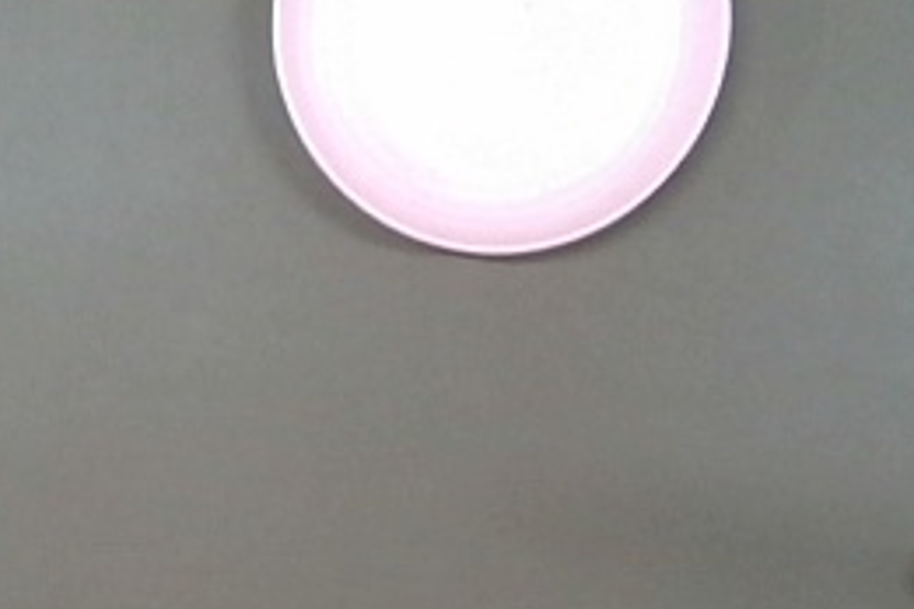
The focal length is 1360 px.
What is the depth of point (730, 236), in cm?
62.0
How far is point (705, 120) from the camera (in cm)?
60.0
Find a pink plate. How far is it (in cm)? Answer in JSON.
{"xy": [499, 22], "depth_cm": 60.5}
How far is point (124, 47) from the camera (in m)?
0.62
